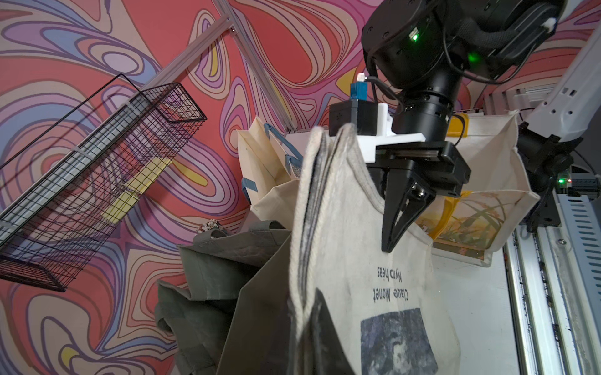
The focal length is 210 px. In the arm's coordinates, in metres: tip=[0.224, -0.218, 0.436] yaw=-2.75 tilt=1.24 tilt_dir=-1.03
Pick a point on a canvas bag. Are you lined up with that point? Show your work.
Canvas bag: at (378, 289)
Going straight down, the gripper lands at: (302, 303)
Error right in the image ≈ 0.027 m
Error up in the image ≈ 0.026 m
Image right, in the arm's axes = (cos(yaw), sin(yaw)) = (cos(-2.75), sin(-2.75)) = (-0.924, -0.382)
Image up, in the arm's axes = (-sin(yaw), cos(yaw)) = (0.382, -0.924)
Move = error right · image right + error up · image up = 0.027 · (-0.924, -0.382) + 0.026 · (0.382, -0.924) = (-0.015, -0.034) m
Goal = tip + move = (0.224, -0.218) + (-0.015, -0.034) = (0.209, -0.252) m
Length of the move = √((-0.015)² + (-0.034)²) = 0.037 m
Lined up (within 0.02 m)? 0.037 ≥ 0.02, so no
